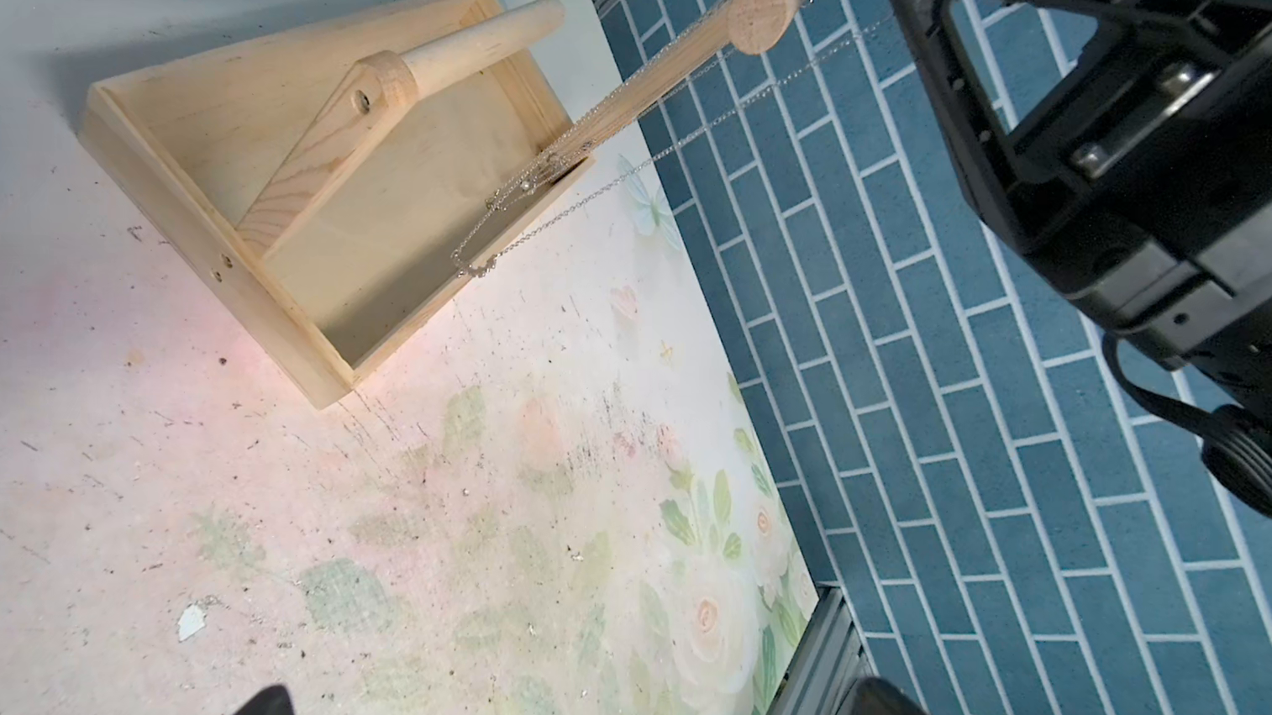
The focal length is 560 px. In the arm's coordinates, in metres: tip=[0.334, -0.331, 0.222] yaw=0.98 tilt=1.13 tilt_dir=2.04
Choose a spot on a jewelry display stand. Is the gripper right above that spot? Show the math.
Jewelry display stand: pixel (169, 200)
Where the gripper would land: (197, 670)
Gap right in the picture ≈ -0.060 m
Gap up in the picture ≈ 0.172 m
Picture right, in the arm's axes = (cos(yaw), sin(yaw)) = (cos(0.98), sin(0.98)) = (0.557, 0.830)
Picture up, in the arm's axes = (-sin(yaw), cos(yaw)) = (-0.830, 0.557)
Move = gap right * picture right + gap up * picture up = -0.060 * (0.557, 0.830) + 0.172 * (-0.830, 0.557) = (-0.176, 0.046) m
Target = tip + move = (0.334, -0.331) + (-0.176, 0.046) = (0.158, -0.285) m
Length of the move = sqrt((-0.176)^2 + 0.046^2) = 0.182 m
Lined up (within 0.02 m)? 0.182 >= 0.02, so no
